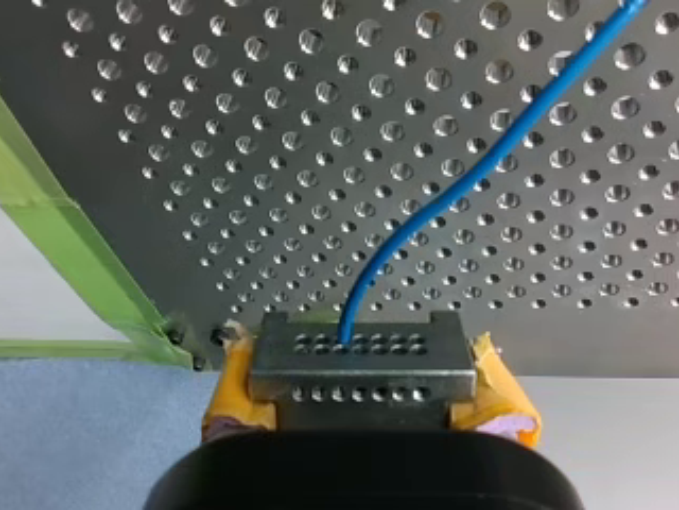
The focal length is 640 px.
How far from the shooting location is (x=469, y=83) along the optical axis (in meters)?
0.222

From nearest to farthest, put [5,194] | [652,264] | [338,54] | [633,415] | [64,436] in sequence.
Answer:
[338,54] < [652,264] < [5,194] < [633,415] < [64,436]

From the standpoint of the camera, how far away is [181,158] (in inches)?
10.74

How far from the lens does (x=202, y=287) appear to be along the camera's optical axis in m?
0.347

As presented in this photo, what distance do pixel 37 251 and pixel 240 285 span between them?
0.112m

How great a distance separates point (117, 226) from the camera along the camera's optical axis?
318mm

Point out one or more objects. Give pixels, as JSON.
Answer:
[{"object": "blue cable", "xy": [446, 196]}]

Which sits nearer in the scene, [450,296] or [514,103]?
[514,103]

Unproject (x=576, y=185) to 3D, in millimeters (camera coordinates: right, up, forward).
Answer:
(92, 27, 250)

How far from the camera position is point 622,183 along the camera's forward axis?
0.245m

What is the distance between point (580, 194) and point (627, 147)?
0.026m

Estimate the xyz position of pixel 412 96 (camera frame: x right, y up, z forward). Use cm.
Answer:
(2.6, 5.7, 23.0)

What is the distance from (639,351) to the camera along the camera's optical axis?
12.84 inches

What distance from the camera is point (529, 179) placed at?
0.837 feet

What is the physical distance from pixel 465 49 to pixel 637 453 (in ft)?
1.201

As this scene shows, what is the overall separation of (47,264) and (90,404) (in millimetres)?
179

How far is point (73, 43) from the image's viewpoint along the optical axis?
0.781 feet

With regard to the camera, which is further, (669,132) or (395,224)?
(395,224)
